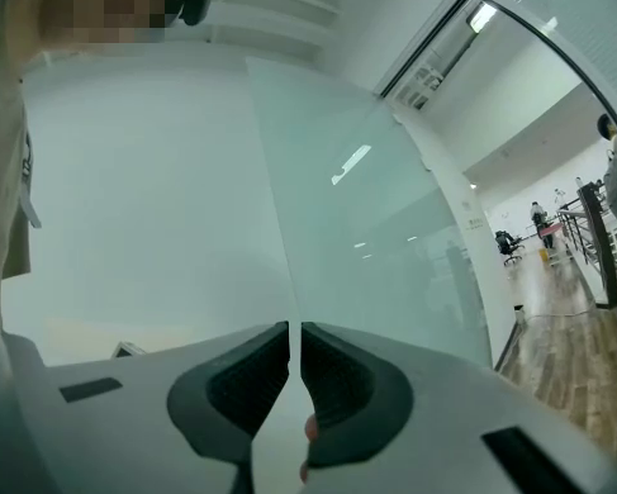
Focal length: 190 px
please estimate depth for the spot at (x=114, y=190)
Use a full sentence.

The camera's distance to the spot at (x=114, y=190) comes out to 433 mm.

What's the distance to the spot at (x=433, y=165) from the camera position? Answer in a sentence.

The estimated depth of the spot at (x=433, y=165) from the camera is 1587 mm.

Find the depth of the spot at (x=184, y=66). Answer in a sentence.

In camera coordinates, the spot at (x=184, y=66) has a depth of 753 mm.

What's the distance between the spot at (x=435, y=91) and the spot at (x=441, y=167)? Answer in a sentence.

The Euclidean distance from the spot at (x=435, y=91) to the spot at (x=441, y=167) measures 1439 mm.

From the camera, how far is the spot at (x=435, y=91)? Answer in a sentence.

In camera coordinates, the spot at (x=435, y=91) has a depth of 1928 mm.

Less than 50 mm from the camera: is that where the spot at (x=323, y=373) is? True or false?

False.

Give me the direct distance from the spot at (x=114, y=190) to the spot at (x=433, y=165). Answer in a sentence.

The vector from the spot at (x=114, y=190) to the spot at (x=433, y=165) has a length of 2273 mm.

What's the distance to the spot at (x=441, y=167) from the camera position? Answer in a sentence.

From the lens, the spot at (x=441, y=167) is about 1658 mm away.

